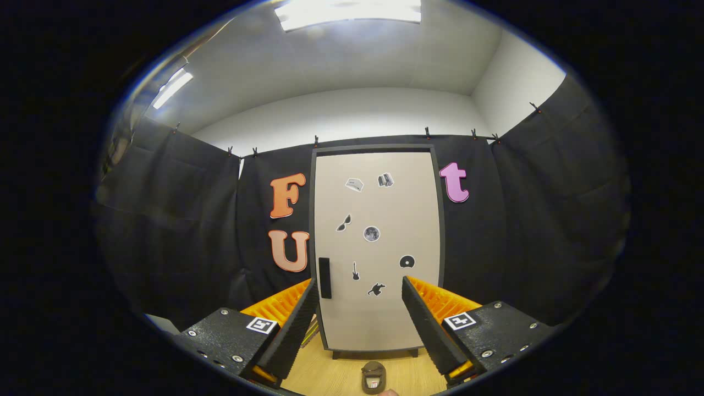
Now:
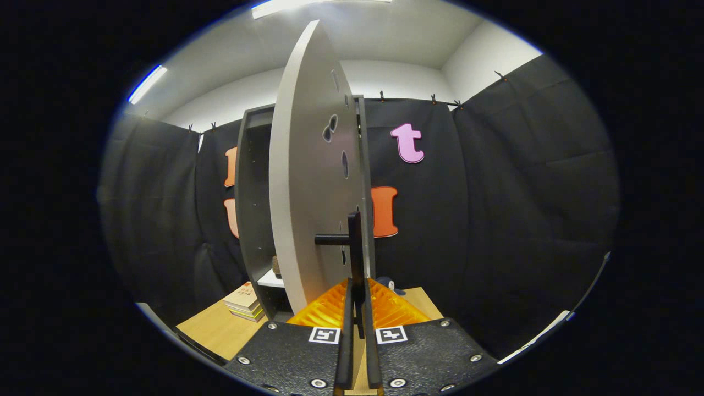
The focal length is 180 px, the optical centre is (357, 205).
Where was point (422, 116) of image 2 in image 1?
[465, 153]
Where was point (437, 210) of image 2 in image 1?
[478, 243]
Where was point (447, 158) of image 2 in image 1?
[488, 195]
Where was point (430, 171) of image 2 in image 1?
[475, 210]
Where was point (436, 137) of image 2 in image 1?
[478, 175]
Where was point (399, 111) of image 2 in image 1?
[445, 149]
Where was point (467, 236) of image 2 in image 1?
[502, 265]
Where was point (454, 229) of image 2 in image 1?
[491, 259]
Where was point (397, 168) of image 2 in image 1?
[446, 206]
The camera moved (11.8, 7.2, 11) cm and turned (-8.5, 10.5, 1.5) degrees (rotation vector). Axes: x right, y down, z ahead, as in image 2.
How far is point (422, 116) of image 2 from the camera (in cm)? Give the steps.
In image 1: (465, 153)
Lens distortion: too large to triangulate
Depth by eye ≈ 87.7 cm
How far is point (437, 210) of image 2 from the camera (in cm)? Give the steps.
In image 1: (478, 243)
Lens distortion: too large to triangulate
Depth by eye ≈ 88.2 cm
